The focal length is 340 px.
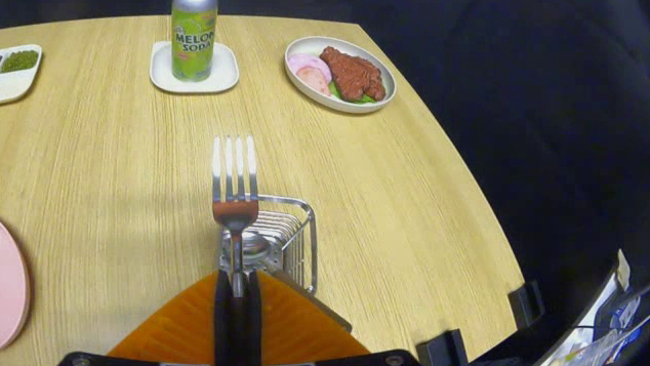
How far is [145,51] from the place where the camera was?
44.3cm

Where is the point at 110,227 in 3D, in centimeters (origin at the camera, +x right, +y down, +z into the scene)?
(-21.3, 5.9, 29.0)

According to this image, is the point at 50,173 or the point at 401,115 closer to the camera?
the point at 50,173

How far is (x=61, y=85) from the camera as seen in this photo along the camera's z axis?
0.354 meters

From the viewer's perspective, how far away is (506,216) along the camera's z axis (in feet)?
2.314

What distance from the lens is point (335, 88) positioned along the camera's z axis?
49.8cm

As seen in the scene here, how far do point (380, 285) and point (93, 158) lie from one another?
14.47 inches

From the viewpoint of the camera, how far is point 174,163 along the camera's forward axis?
35.7cm

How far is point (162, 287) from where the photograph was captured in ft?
0.916

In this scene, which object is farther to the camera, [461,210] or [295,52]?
[295,52]

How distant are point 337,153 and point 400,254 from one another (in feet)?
0.552

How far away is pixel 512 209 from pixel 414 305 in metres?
0.478

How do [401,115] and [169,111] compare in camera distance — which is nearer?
[169,111]

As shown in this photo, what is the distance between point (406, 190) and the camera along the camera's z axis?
441 millimetres

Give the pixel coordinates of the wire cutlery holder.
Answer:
(282, 239)

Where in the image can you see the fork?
(235, 188)

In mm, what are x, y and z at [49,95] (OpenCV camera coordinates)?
(-380, -132, 339)

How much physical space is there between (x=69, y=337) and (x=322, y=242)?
283 millimetres

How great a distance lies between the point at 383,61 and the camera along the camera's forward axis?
0.613 metres
